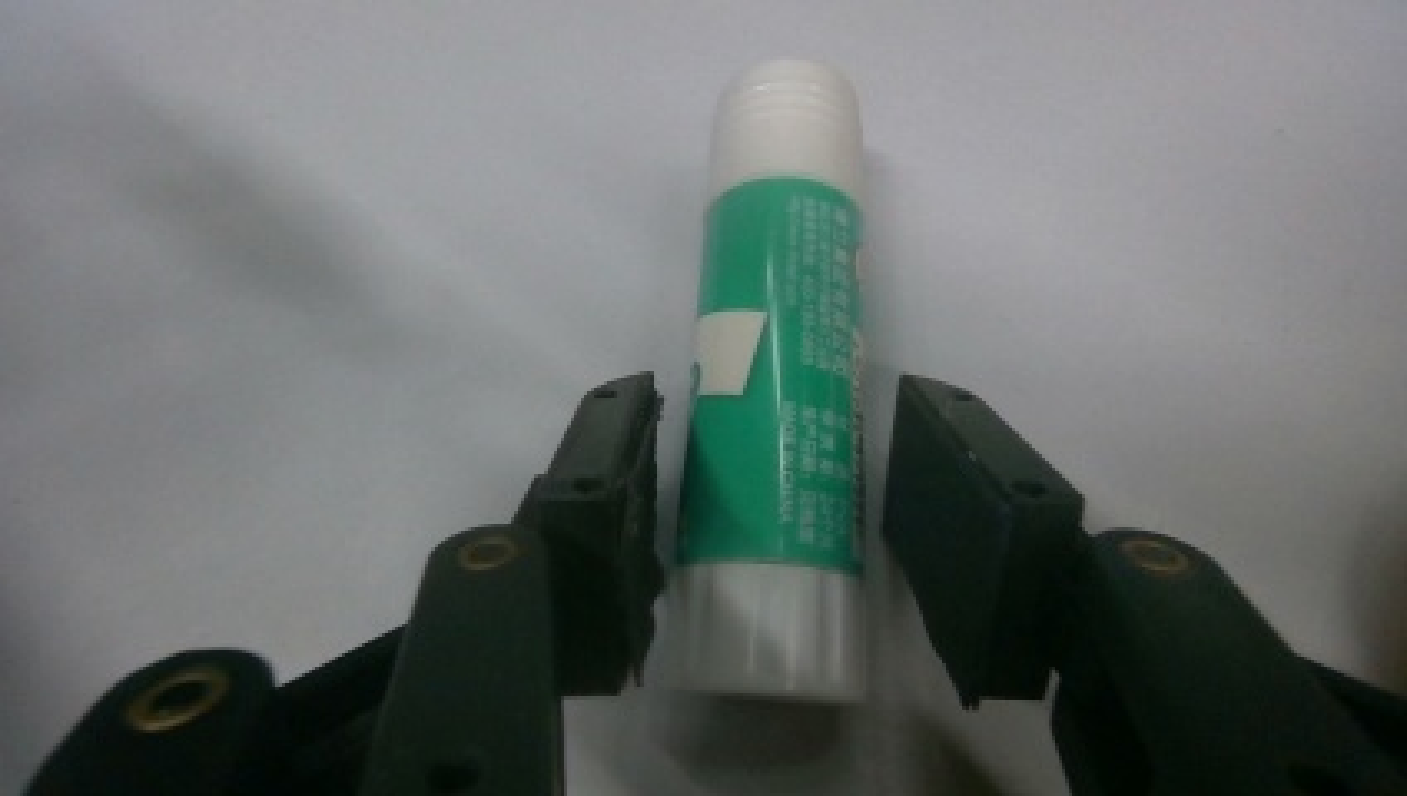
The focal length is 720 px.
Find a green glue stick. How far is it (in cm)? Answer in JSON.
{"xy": [764, 585], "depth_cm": 8.4}
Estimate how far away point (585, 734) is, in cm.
10.1
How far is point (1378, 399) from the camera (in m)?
0.110
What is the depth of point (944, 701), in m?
0.099
